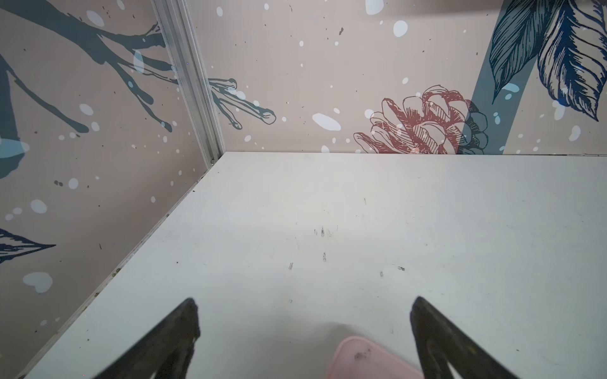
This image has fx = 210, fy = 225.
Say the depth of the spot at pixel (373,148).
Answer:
47.9 cm.
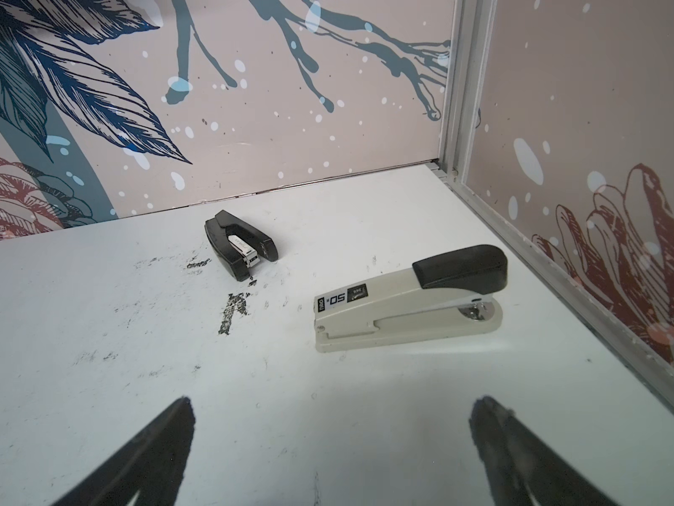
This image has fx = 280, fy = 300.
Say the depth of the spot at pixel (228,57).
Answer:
38.0 cm.
